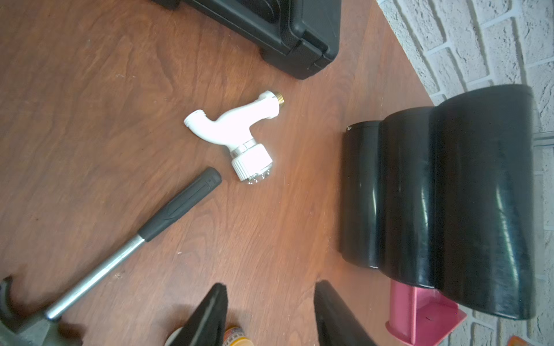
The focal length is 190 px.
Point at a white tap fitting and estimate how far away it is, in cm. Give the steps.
Pixel: (228, 131)
Edges: (233, 108), (253, 182)
Span in pixels = sqrt((253 - 233)^2 + (182 - 108)^2) = 77 px
Physical span: about 7.0 cm
Depth = focal length * physical span / span in pixels = 190 * 7.0 / 77 = 17.3 cm
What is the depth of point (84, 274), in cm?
14.2
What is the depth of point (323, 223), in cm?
28.9
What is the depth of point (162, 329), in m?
0.169
